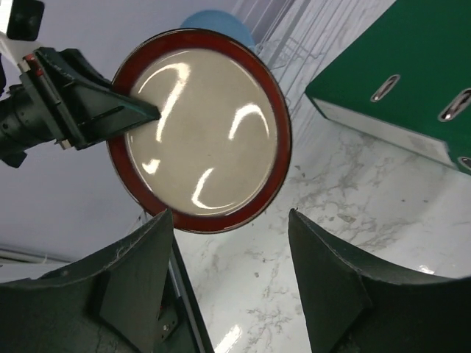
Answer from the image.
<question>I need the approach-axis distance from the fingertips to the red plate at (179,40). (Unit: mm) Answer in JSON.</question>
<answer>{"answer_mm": 186}</answer>
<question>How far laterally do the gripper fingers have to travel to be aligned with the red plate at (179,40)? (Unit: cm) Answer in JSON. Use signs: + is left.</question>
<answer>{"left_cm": 4.7}</answer>
